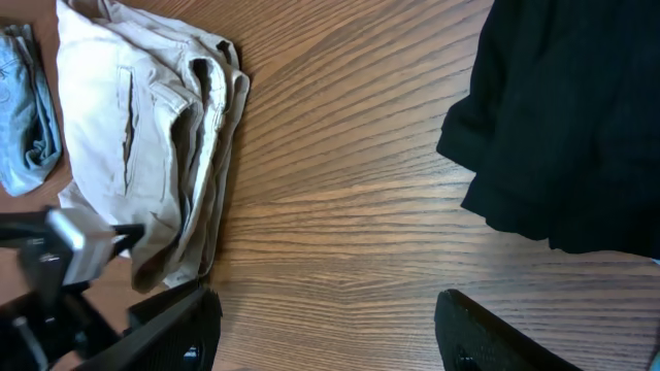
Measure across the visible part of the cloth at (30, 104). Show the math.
True size ≈ 27.1 cm
Edges: (30, 31), (30, 190)
Size in the image = 190 − 31 = 159 px
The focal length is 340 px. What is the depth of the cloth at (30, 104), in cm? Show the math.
Depth = focal length × true size / size in the image = 340 × 27.1 / 159 = 57.9 cm
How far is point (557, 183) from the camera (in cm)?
15.8
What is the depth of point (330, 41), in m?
0.26
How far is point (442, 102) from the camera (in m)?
0.21
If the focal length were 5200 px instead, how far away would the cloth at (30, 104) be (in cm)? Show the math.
Depth = focal length × true size / size in the image = 5200 × 27.1 / 159 = 886.3 cm
